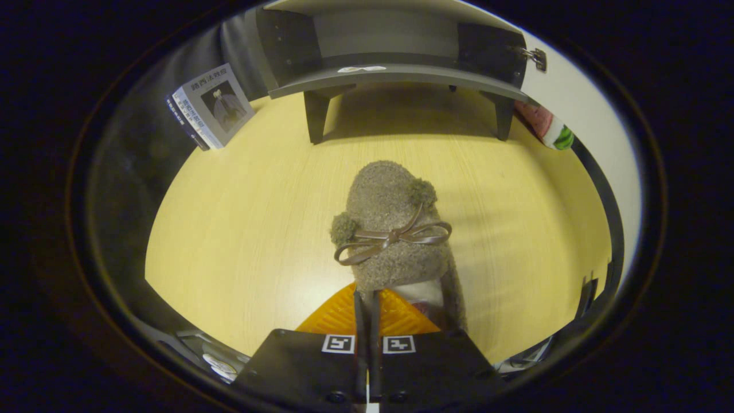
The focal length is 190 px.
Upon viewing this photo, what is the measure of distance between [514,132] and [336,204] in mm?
395

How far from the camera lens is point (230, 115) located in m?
0.296

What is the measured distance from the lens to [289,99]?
0.387 m

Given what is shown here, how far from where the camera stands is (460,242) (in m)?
0.175

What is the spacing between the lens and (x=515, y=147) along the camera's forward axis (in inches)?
9.81

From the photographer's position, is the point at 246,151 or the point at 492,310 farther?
the point at 246,151

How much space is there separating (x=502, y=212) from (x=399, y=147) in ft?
0.551

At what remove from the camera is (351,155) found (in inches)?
9.73

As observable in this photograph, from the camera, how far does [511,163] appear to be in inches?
8.96

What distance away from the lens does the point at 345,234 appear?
12.9 cm

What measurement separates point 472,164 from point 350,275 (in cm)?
22.2

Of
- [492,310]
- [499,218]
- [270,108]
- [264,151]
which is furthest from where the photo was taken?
[270,108]

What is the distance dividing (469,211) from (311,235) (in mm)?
178

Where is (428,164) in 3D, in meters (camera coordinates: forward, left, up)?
(0.228, -0.072, 0.073)

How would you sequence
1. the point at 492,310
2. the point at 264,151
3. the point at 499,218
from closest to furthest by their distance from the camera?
the point at 492,310 < the point at 499,218 < the point at 264,151

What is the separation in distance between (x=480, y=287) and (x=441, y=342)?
120 mm

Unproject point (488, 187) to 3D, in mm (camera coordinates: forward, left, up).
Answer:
(206, -149, 39)

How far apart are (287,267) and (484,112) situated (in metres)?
0.486

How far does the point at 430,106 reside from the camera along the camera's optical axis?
1.001 ft

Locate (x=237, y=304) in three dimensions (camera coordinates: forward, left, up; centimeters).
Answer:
(15.7, 16.2, -12.5)

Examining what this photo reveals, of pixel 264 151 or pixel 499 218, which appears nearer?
pixel 499 218

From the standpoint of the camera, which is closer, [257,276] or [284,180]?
[257,276]

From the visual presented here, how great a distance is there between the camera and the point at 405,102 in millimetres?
317
